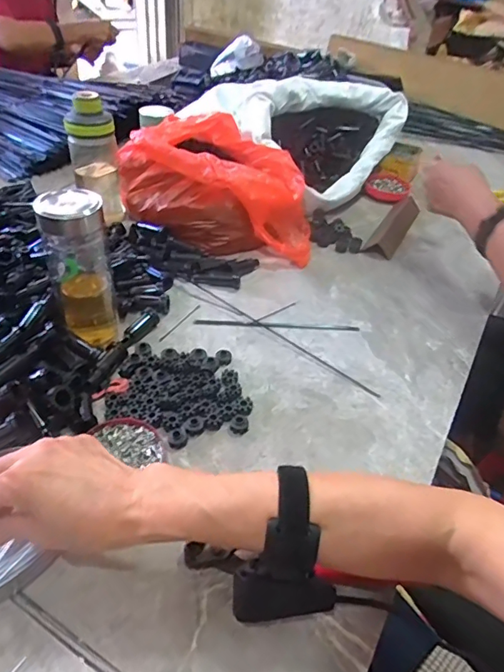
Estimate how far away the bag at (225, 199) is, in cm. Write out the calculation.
Endpoints: (120, 190), (304, 190)
Physical size: about 30.5 cm
Size in the image = 304 - 120 = 184 px
Focal length: about 480 px
Distance from the camera = focal length * physical size / size in the image = 480 * 30.5 / 184 = 79.6 cm
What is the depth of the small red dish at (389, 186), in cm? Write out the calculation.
Endpoints: (363, 188), (410, 188)
Physical size: about 9.3 cm
Size in the image = 410 - 363 = 47 px
Distance from the camera = focal length * physical size / size in the image = 480 * 9.3 / 47 = 95.0 cm
